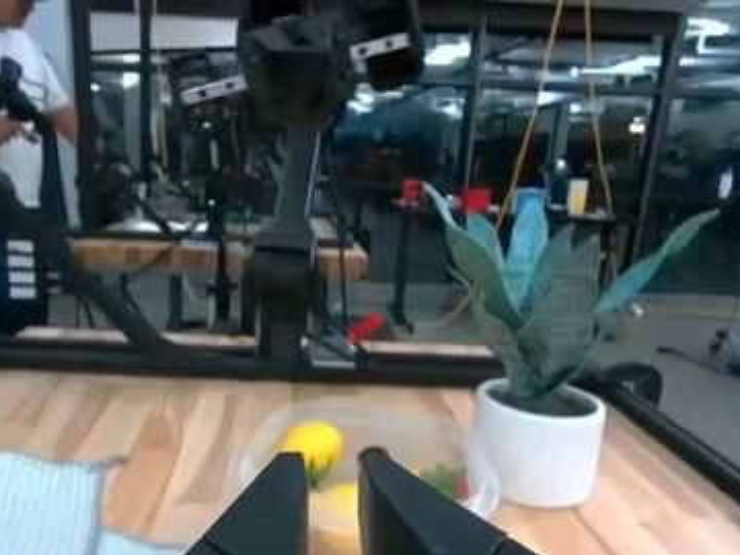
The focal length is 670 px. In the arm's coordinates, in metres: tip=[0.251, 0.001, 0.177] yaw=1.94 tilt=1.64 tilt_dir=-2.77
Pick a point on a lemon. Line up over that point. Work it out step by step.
Lemon: at (321, 455)
Going straight down, the gripper lands: below the picture
Gap right in the picture ≈ 0.023 m
Gap up in the picture ≈ 0.351 m
Picture right, in the arm's axes = (cos(yaw), sin(yaw)) = (cos(1.94), sin(1.94)) = (-0.361, 0.933)
Picture up, in the arm's axes = (-sin(yaw), cos(yaw)) = (-0.933, -0.361)
Move = gap right × picture right + gap up × picture up = 0.023 × (-0.361, 0.933) + 0.351 × (-0.933, -0.361) = (-0.336, -0.105) m
New position = tip + move = (0.251, 0.001) + (-0.336, -0.105) = (-0.085, -0.104) m
Length of the move = √((-0.336)² + (-0.105)²) = 0.352 m
Lined up before the move (within 0.02 m)? 0.352 ≥ 0.02, so no
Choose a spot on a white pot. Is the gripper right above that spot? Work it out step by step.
White pot: at (541, 449)
Going straight down, the gripper lands: below the picture
Gap right in the picture ≈ 0.185 m
Gap up in the picture ≈ 0.352 m
Picture right, in the arm's axes = (cos(yaw), sin(yaw)) = (cos(1.94), sin(1.94)) = (-0.361, 0.933)
Picture up, in the arm's axes = (-sin(yaw), cos(yaw)) = (-0.933, -0.361)
Move = gap right × picture right + gap up × picture up = 0.185 × (-0.361, 0.933) + 0.352 × (-0.933, -0.361) = (-0.395, 0.046) m
New position = tip + move = (0.251, 0.001) + (-0.395, 0.046) = (-0.144, 0.047) m
Length of the move = √((-0.395)² + 0.046²) = 0.398 m
Lined up (within 0.02 m)? 0.398 ≥ 0.02, so no
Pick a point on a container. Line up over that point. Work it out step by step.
Container: at (426, 440)
Going straight down, the gripper lands: below the picture
Gap right in the picture ≈ 0.108 m
Gap up in the picture ≈ 0.388 m
Picture right, in the arm's axes = (cos(yaw), sin(yaw)) = (cos(1.94), sin(1.94)) = (-0.361, 0.933)
Picture up, in the arm's axes = (-sin(yaw), cos(yaw)) = (-0.933, -0.361)
Move = gap right × picture right + gap up × picture up = 0.108 × (-0.361, 0.933) + 0.388 × (-0.933, -0.361) = (-0.401, -0.039) m
New position = tip + move = (0.251, 0.001) + (-0.401, -0.039) = (-0.150, -0.038) m
Length of the move = √((-0.401)² + (-0.039)²) = 0.403 m
Lined up before the move (within 0.02 m)? 0.403 ≥ 0.02, so no
